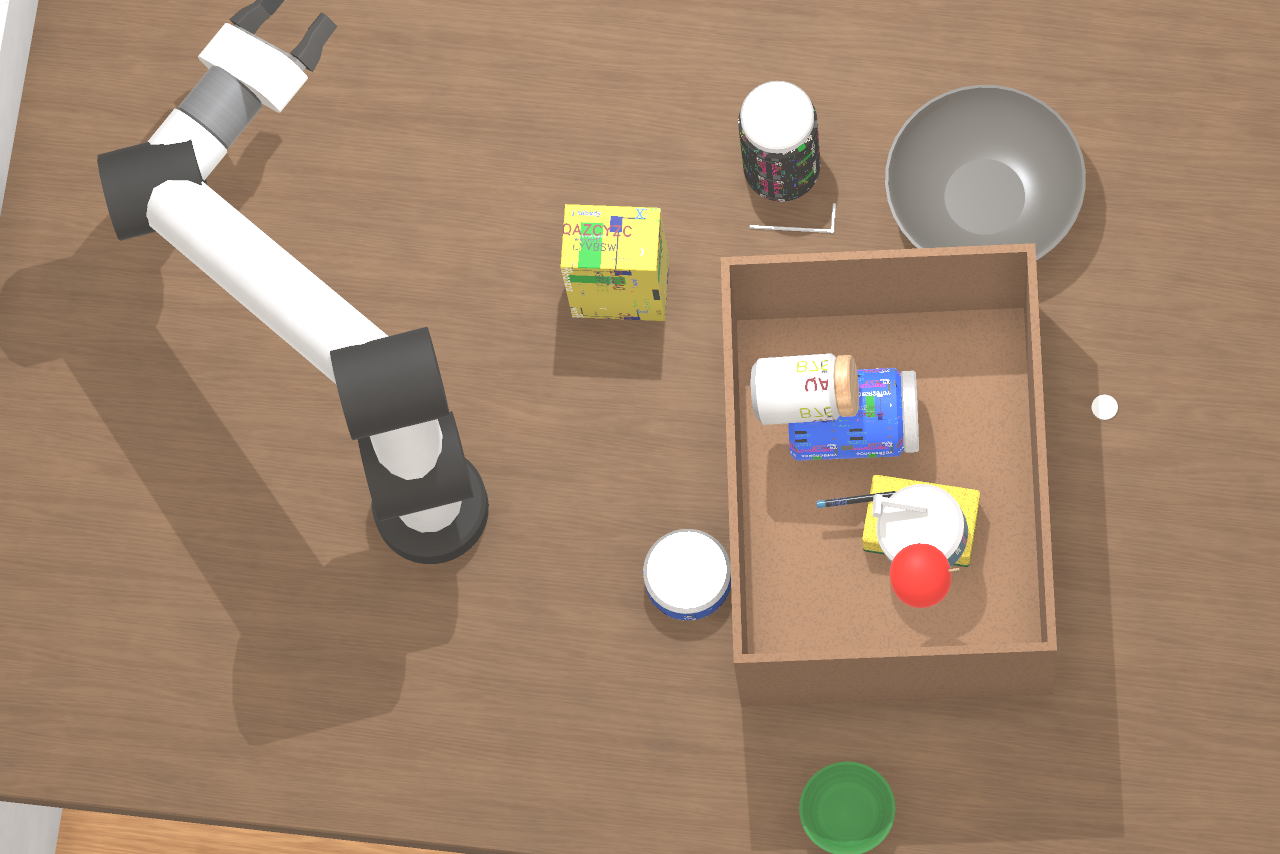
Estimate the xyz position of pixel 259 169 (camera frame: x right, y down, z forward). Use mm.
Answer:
(-383, -259, 4664)

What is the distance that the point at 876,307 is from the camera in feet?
14.944

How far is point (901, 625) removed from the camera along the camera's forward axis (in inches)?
176.37

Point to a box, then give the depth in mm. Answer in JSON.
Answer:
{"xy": [615, 262], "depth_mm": 4448}

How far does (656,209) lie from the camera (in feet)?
14.637

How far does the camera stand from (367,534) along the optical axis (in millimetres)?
4543

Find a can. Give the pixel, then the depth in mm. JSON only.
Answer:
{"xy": [687, 574], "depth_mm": 4475}

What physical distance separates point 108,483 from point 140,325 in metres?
0.166

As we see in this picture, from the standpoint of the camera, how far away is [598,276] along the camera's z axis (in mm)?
4470

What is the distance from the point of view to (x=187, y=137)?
444.7 centimetres

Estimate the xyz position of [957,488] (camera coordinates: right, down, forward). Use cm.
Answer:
(30.7, 5.9, 447.6)

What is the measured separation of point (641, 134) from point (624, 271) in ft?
0.806

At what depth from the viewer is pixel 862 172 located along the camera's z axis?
462.3cm

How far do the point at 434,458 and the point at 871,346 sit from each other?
0.484m

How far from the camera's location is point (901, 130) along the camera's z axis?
4573 millimetres

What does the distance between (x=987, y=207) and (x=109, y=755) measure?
101.9 cm
